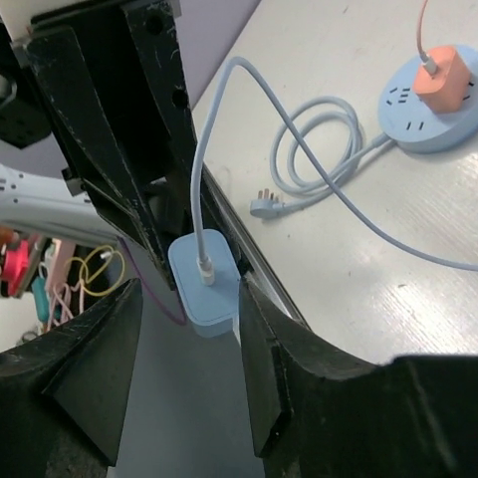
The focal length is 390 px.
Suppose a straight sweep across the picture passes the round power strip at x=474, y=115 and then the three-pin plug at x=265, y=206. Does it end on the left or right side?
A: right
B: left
B

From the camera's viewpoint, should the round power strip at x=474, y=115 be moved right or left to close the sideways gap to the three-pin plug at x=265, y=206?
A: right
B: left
B

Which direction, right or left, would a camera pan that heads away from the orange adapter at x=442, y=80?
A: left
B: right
A

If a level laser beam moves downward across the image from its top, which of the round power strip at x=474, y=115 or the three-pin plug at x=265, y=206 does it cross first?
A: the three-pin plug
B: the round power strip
B

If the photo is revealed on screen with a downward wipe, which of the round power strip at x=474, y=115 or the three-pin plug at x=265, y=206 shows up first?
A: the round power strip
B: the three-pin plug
A

